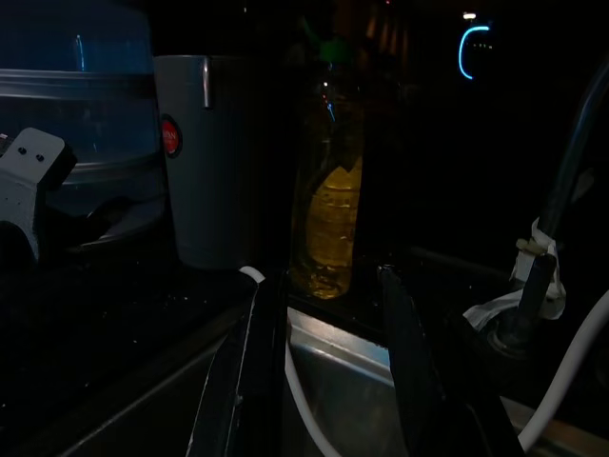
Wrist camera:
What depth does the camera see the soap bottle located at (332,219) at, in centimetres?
41.6 centimetres.
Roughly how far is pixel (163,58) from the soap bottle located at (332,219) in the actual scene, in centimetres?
24.9 centimetres.
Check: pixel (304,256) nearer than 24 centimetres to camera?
No.
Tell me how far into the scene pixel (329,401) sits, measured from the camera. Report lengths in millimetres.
395 millimetres.
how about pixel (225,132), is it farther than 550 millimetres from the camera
No.
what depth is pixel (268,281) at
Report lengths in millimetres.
93 millimetres.
